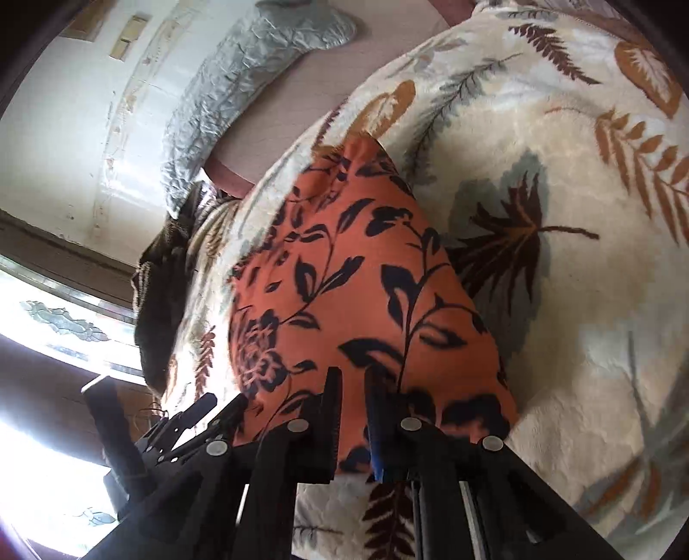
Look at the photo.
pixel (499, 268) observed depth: 0.14 metres
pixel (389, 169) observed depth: 0.18 metres
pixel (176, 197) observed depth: 0.55 metres
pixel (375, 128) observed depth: 0.29 metres
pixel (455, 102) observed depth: 0.21 metres
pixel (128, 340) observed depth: 0.94 metres
